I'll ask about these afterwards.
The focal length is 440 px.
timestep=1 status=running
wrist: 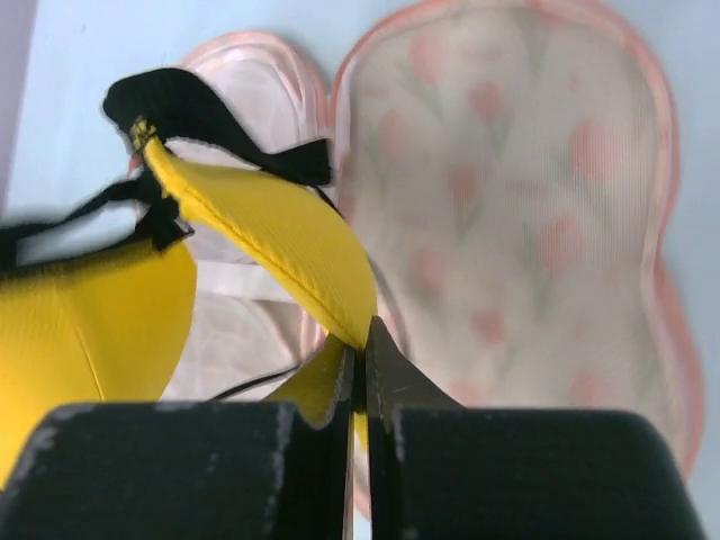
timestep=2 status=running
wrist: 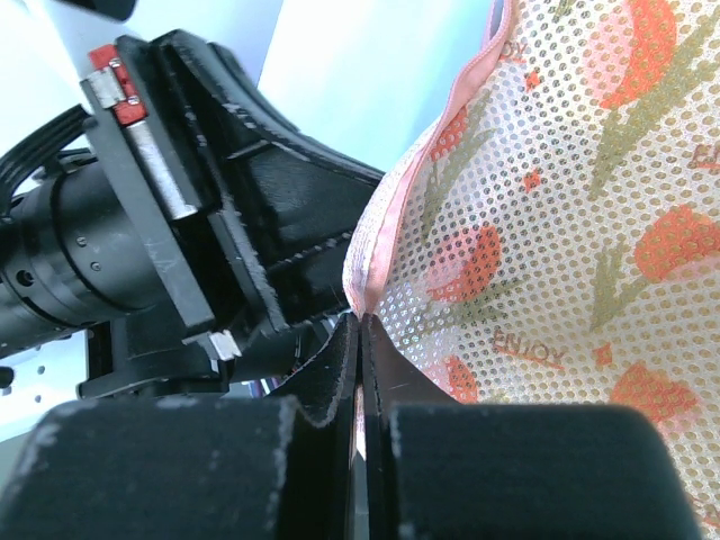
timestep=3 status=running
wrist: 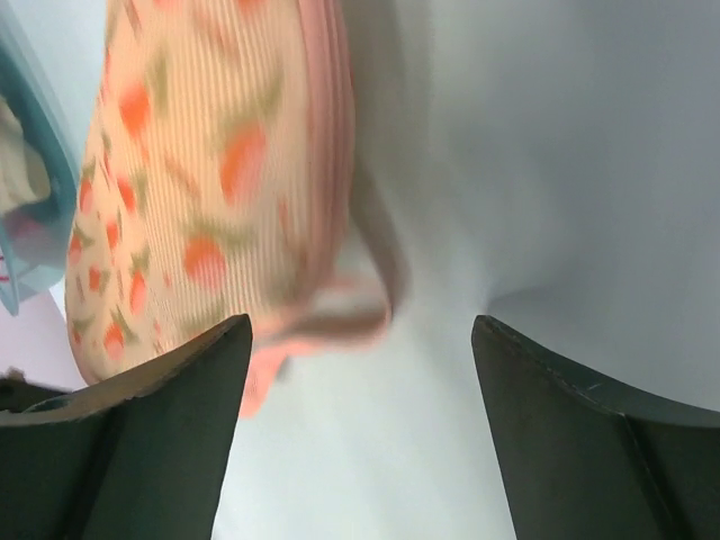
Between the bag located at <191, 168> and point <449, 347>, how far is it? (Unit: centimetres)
12.5
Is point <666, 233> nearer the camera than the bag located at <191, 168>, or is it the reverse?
point <666, 233>
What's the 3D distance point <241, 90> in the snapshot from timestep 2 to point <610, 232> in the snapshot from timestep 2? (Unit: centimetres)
12.4
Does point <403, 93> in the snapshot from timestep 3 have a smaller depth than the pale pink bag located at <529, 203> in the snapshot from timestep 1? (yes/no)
Yes.
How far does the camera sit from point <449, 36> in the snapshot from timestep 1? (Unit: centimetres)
24.3
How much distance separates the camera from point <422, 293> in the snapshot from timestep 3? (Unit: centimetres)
18.2
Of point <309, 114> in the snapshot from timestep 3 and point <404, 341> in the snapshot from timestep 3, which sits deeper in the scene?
point <404, 341> in the snapshot from timestep 3
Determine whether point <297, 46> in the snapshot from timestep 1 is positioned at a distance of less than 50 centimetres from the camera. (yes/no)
Yes.
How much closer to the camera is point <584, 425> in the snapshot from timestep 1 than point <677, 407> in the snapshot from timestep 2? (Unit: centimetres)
8.8
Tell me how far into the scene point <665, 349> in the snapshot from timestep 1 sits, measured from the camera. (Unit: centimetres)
19.2
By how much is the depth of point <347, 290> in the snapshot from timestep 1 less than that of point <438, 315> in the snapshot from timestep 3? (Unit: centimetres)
5.2
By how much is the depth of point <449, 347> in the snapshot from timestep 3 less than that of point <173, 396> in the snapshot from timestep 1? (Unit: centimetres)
16.5
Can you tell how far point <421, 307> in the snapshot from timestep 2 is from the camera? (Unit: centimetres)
16.0
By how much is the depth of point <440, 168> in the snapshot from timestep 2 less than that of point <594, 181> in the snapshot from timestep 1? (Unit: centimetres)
5.4
